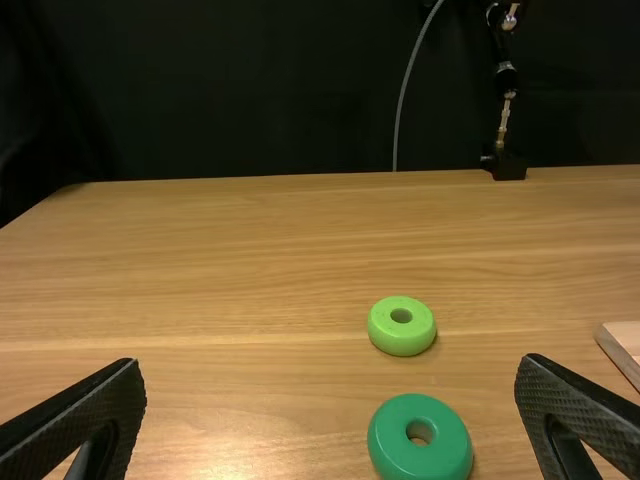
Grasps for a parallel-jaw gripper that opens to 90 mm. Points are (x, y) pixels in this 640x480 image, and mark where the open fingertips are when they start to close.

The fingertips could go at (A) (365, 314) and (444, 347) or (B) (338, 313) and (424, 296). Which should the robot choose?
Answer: A

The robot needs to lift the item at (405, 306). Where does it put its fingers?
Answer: [[354, 325], [448, 337]]

